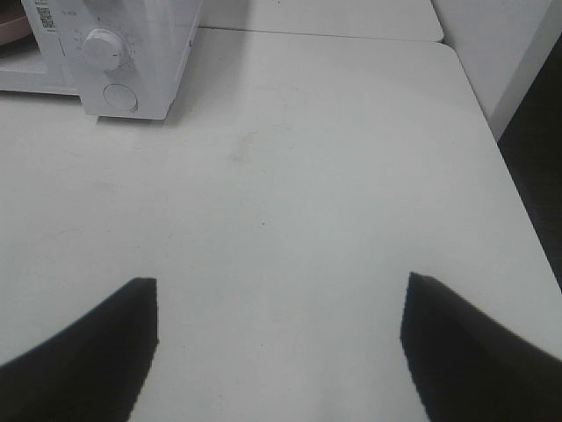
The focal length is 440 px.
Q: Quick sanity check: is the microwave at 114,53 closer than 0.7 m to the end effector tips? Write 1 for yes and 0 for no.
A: 1
